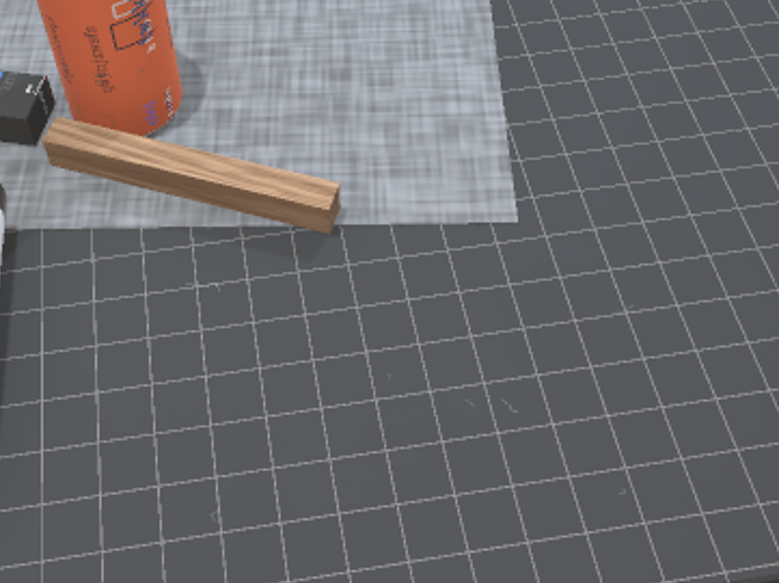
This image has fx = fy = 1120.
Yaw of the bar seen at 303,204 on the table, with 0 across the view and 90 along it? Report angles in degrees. ~16 degrees
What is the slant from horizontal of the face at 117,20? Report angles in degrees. ~90 degrees
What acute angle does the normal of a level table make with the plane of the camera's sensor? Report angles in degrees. ~57 degrees
